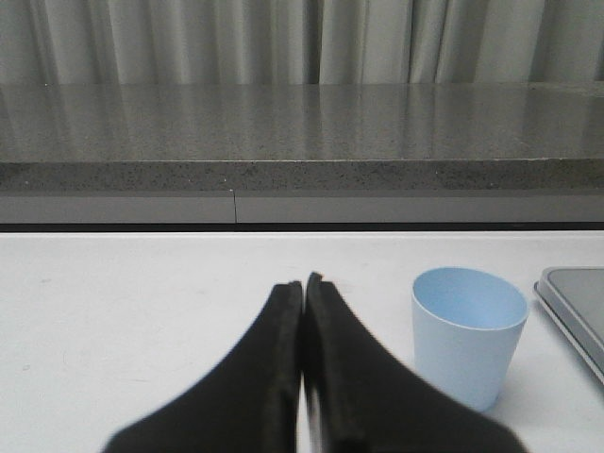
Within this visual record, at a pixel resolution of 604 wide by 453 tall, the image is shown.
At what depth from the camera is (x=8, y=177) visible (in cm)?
57.7

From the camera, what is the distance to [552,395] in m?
0.344

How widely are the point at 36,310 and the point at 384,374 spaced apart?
46.3 centimetres

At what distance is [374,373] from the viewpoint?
7.6 centimetres

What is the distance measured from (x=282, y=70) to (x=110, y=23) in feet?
1.400

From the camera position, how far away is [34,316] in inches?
17.27

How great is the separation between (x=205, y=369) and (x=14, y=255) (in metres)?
0.323

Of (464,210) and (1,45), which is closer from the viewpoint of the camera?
(464,210)

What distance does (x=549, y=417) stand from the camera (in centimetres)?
32.6

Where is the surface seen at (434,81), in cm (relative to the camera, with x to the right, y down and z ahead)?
(32.8, -30.9, 115.8)

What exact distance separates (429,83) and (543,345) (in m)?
0.869

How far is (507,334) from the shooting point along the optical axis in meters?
0.295

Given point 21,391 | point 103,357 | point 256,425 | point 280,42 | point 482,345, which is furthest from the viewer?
point 280,42

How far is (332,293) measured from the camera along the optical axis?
0.377 feet

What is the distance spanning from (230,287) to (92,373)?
0.499 ft

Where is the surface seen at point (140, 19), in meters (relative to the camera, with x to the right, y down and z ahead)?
(-0.400, -0.458, 1.147)

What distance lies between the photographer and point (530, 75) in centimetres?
115.5

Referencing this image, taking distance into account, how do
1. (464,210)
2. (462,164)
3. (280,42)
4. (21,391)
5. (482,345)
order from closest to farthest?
(482,345) → (21,391) → (462,164) → (464,210) → (280,42)

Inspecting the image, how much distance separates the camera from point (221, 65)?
1189mm

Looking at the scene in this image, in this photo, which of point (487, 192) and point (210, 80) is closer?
point (487, 192)

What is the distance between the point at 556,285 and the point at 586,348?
0.068 m

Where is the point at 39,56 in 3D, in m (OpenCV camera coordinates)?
(-0.681, -0.386, 1.206)

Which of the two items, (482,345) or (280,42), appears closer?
(482,345)
